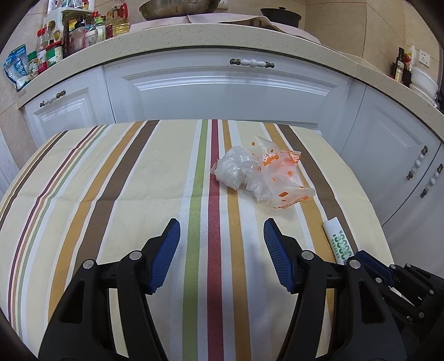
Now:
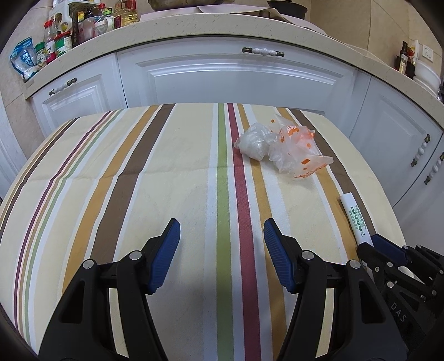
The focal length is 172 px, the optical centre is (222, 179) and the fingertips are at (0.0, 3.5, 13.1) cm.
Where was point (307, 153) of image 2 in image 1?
[286, 183]
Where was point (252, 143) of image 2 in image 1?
[227, 171]
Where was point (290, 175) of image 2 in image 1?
[269, 204]
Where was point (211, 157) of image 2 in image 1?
[187, 184]
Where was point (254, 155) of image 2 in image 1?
[229, 184]
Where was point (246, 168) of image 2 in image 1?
[221, 197]
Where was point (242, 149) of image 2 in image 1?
[218, 176]
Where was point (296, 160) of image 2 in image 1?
[272, 192]
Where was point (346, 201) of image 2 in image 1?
[329, 228]
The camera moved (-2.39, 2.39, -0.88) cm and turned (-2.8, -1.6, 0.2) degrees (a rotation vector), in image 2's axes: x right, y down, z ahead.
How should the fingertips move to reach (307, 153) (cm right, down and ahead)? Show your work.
In image 1: (286, 183)
Lens distortion: too large to triangulate
Depth ≈ 16.8 cm
Right of the camera ≈ 9.1 cm
Down from the camera ≈ -2.9 cm
From the fingertips = (right, down, depth) − fingertips = (9.1, -2.9, 16.8) − (0.0, 3.5, 13.1) = (9.1, -6.4, 3.7) cm
Between the fingers? no
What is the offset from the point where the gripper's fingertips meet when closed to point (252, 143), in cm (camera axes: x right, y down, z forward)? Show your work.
In image 1: (227, 171)
Lens distortion: small
With the camera's turn undone = (227, 171) rotated by (2.8, 1.6, -0.2) degrees = (232, 163)
Shift in x = 232 − 252 = -20 px
Pixels from centre = 232 − 222 = 10 px
Depth = (focal length × move right − pixels from centre × move ahead) ÷ shift = (172 × (-2.39) − 10 × (-0.88)) ÷ (-20) = (-411.08 − (-8.8)) ÷ (-20) = -402.28 ÷ (-20) = 20.1 cm
Right of the camera ≈ 3.5 cm
Down from the camera ≈ -4.4 cm
From the fingertips = (right, down, depth) − fingertips = (3.5, -4.4, 20.1) − (0.0, 3.5, 13.1) = (3.5, -7.9, 7.0) cm
Between the fingers? no
